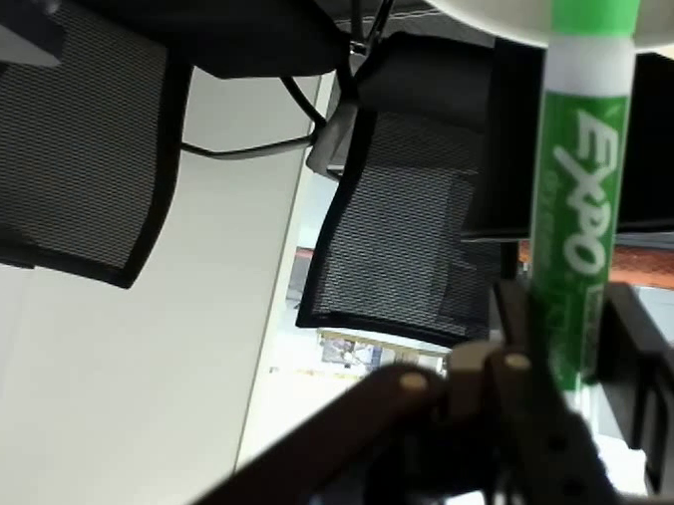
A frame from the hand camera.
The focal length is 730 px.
Straight-line distance, the surface at (475,209) to the surface at (132,363)? In m, please. Number only.
Answer: 1.48
For this photo, is the surface at (132,363) or the surface at (475,209) closer to the camera?
Answer: surface at (475,209)
Of the two, the surface at (6,429) and the surface at (105,90), which is closest to the camera?
Answer: surface at (105,90)
Estimate the real-world distance between the surface at (405,237) and the surface at (170,115). In m, please. Number only.
Answer: 0.58
What's the depth of the surface at (405,237) in this frame? In m, please. Number only.
Answer: 1.70
Going by depth from the camera, is the surface at (172,326) the nearer one relative to the surface at (170,115)? True or false?
Answer: false
